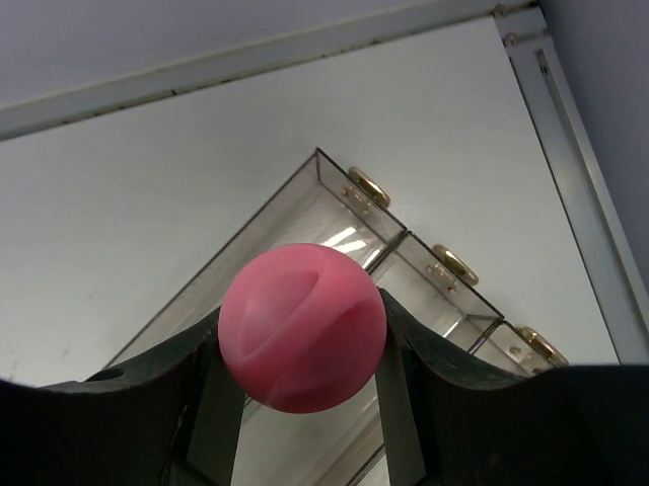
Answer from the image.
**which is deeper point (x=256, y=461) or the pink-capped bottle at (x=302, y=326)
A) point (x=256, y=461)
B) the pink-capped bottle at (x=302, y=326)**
A) point (x=256, y=461)

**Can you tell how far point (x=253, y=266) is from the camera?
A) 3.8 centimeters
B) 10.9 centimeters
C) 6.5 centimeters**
B) 10.9 centimeters

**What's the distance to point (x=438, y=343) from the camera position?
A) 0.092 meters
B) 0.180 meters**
A) 0.092 meters

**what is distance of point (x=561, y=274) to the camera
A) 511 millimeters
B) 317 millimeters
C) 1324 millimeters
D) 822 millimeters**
B) 317 millimeters

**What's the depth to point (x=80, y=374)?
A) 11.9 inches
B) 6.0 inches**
A) 11.9 inches

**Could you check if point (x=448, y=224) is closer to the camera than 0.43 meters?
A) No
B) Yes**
B) Yes

